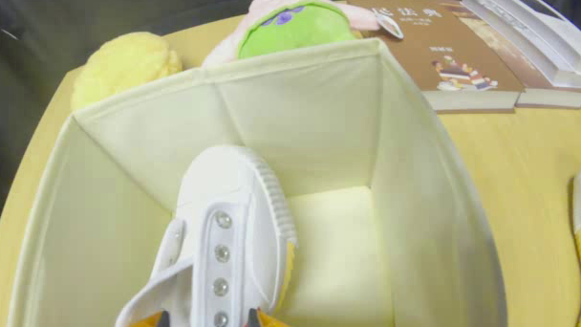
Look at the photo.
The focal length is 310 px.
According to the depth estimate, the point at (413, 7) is 17 inches from the camera.
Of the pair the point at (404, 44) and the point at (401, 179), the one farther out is the point at (404, 44).
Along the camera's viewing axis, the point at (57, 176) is 5 inches out.
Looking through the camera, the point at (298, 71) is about 7 inches away.
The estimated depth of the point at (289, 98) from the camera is 7 inches.
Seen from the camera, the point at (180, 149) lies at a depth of 8 inches.
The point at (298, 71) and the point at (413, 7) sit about 17 inches from each other.
